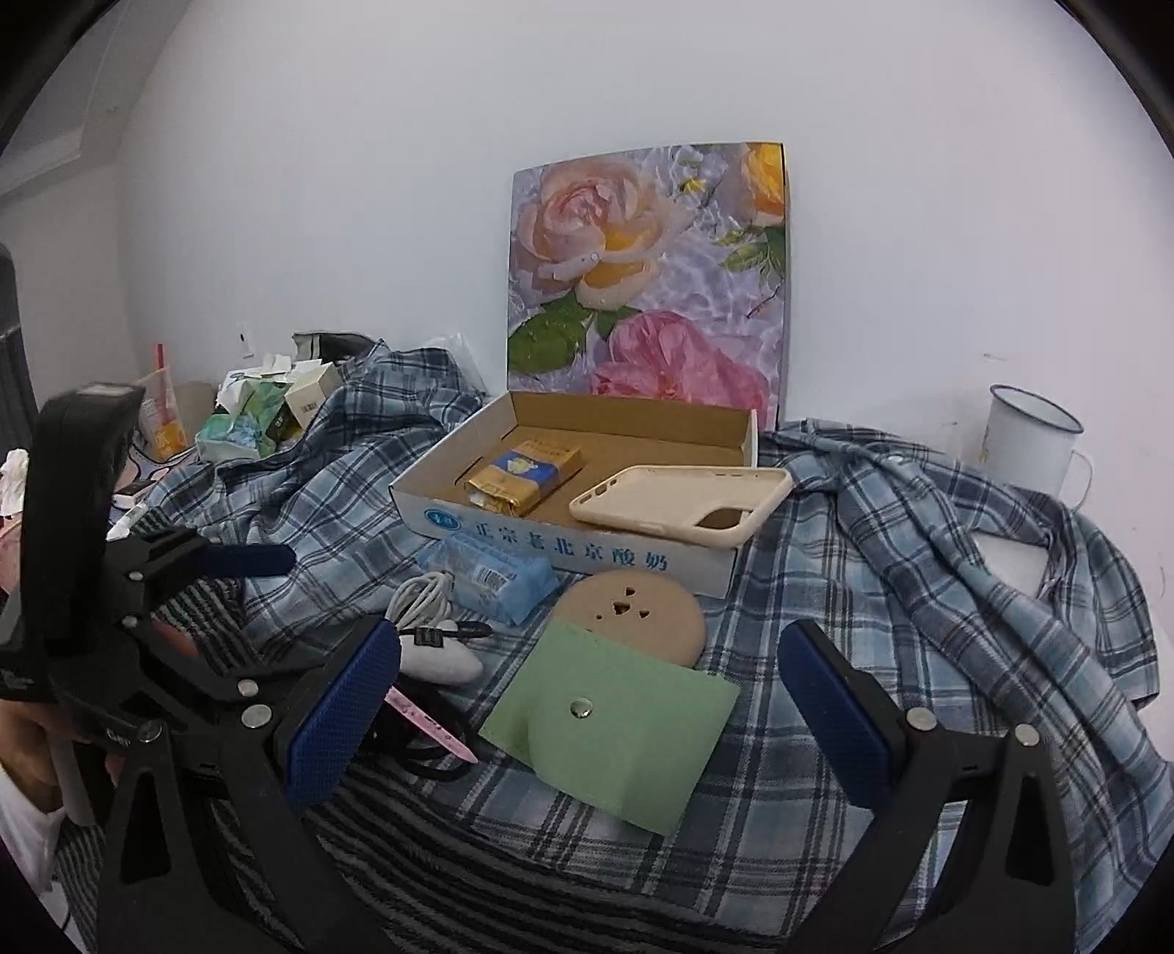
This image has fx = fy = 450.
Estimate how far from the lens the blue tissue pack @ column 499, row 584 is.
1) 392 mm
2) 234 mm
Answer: 2
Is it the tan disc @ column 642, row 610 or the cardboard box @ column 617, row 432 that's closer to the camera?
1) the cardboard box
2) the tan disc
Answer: 2
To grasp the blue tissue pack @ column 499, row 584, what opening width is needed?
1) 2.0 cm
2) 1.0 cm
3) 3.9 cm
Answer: 3
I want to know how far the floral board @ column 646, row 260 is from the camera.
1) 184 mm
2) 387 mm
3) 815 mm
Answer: 2
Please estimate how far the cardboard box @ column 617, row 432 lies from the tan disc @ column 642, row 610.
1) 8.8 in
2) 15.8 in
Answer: 1
